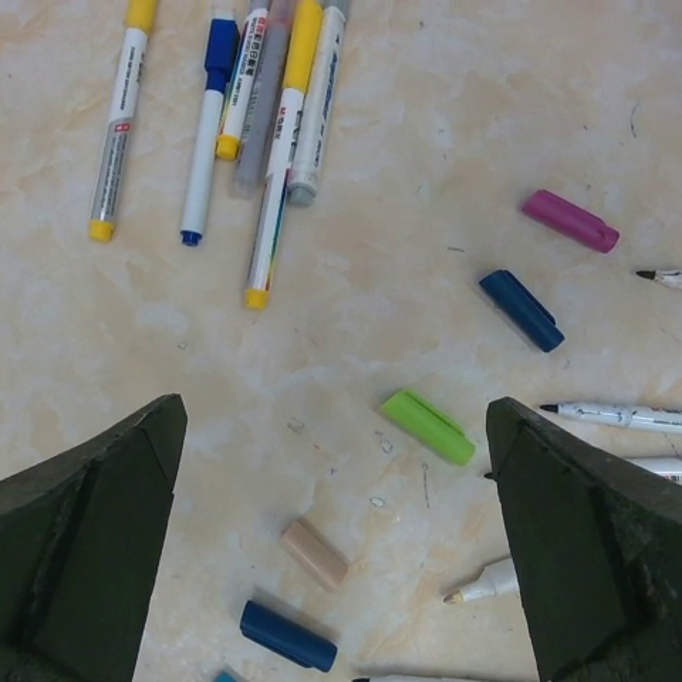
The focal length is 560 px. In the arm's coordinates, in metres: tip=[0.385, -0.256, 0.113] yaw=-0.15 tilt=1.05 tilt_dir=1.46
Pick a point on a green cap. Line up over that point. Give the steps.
Green cap: pixel (407, 408)
Going straight down, the gripper lands at: (352, 423)
Error right in the picture ≈ 0.022 m
Error up in the picture ≈ 0.005 m
Picture right, in the arm's axes = (cos(yaw), sin(yaw)) = (cos(-0.15), sin(-0.15)) = (0.989, -0.149)
Picture up, in the arm's axes = (-sin(yaw), cos(yaw)) = (0.149, 0.989)
Move = error right * picture right + error up * picture up = 0.022 * (0.989, -0.149) + 0.005 * (0.149, 0.989) = (0.023, 0.002) m
Target = tip + move = (0.385, -0.256) + (0.023, 0.002) = (0.408, -0.254) m
Length of the move = sqrt(0.023^2 + 0.002^2) = 0.023 m
Already lined up (within 0.02 m)? 0.023 >= 0.02, so no
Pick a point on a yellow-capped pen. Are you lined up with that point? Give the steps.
Yellow-capped pen: pixel (122, 117)
Going straight down, the gripper lands at: (352, 423)
Error right in the picture ≈ -0.103 m
Error up in the picture ≈ 0.136 m
Picture right, in the arm's axes = (cos(yaw), sin(yaw)) = (cos(-0.15), sin(-0.15)) = (0.989, -0.149)
Picture up, in the arm's axes = (-sin(yaw), cos(yaw)) = (0.149, 0.989)
Move = error right * picture right + error up * picture up = -0.103 * (0.989, -0.149) + 0.136 * (0.149, 0.989) = (-0.082, 0.150) m
Target = tip + move = (0.385, -0.256) + (-0.082, 0.150) = (0.303, -0.106) m
Length of the move = sqrt((-0.082)^2 + 0.150^2) = 0.171 m
Lined up (within 0.02 m)? 0.171 >= 0.02, so no
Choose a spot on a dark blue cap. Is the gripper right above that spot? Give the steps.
Dark blue cap: pixel (515, 299)
Going straight down, the gripper lands at: (352, 423)
Error right in the picture ≈ 0.069 m
Error up in the picture ≈ 0.052 m
Picture right, in the arm's axes = (cos(yaw), sin(yaw)) = (cos(-0.15), sin(-0.15)) = (0.989, -0.149)
Picture up, in the arm's axes = (-sin(yaw), cos(yaw)) = (0.149, 0.989)
Move = error right * picture right + error up * picture up = 0.069 * (0.989, -0.149) + 0.052 * (0.149, 0.989) = (0.076, 0.041) m
Target = tip + move = (0.385, -0.256) + (0.076, 0.041) = (0.461, -0.215) m
Length of the move = sqrt(0.076^2 + 0.041^2) = 0.086 m
Lined up (within 0.02 m)? 0.086 >= 0.02, so no
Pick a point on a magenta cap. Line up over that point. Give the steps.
Magenta cap: pixel (546, 206)
Going straight down, the gripper lands at: (352, 423)
Error right in the picture ≈ 0.085 m
Error up in the picture ≈ 0.093 m
Picture right, in the arm's axes = (cos(yaw), sin(yaw)) = (cos(-0.15), sin(-0.15)) = (0.989, -0.149)
Picture up, in the arm's axes = (-sin(yaw), cos(yaw)) = (0.149, 0.989)
Move = error right * picture right + error up * picture up = 0.085 * (0.989, -0.149) + 0.093 * (0.149, 0.989) = (0.098, 0.079) m
Target = tip + move = (0.385, -0.256) + (0.098, 0.079) = (0.483, -0.177) m
Length of the move = sqrt(0.098^2 + 0.079^2) = 0.126 m
Already lined up (within 0.02 m)? 0.126 >= 0.02, so no
